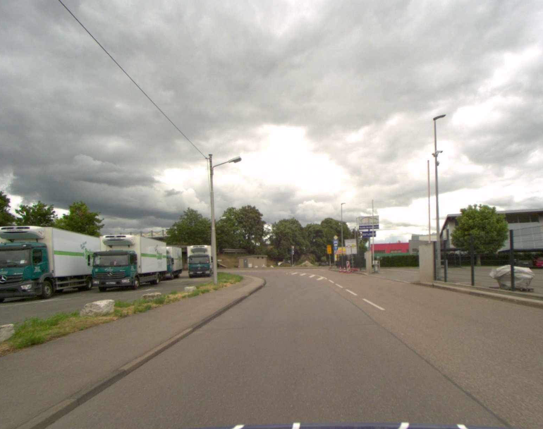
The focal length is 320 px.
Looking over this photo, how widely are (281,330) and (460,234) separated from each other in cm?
4388

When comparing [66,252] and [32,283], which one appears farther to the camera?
[66,252]

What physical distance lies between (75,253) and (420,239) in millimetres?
74110

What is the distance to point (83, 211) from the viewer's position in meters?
55.3

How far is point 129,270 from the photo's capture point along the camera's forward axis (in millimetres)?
20712

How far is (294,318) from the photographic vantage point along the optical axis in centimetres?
883

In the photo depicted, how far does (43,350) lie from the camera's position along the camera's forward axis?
6087 millimetres

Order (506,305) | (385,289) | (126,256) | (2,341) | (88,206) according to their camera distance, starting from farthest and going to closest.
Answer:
(88,206), (126,256), (385,289), (506,305), (2,341)

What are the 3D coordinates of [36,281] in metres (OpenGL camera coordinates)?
(-12.04, -3.57, -17.42)

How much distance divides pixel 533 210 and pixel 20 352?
70369mm

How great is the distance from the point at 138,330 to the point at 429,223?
16187 millimetres

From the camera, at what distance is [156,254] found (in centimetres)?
2654

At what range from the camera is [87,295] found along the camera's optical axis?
19.5 metres

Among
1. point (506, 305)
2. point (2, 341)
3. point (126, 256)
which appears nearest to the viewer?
point (2, 341)

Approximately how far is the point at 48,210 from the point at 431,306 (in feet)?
219

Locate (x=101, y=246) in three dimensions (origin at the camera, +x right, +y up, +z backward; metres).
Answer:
(-11.28, -2.31, -22.62)

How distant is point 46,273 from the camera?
59.9 feet

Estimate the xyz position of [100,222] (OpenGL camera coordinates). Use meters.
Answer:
(-28.41, -1.79, -57.39)

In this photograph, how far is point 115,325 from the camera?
327 inches

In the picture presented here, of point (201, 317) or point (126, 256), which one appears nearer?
point (201, 317)

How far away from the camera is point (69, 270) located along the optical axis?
20.6 m

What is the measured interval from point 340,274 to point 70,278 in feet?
72.5

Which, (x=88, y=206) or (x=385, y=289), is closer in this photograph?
(x=385, y=289)
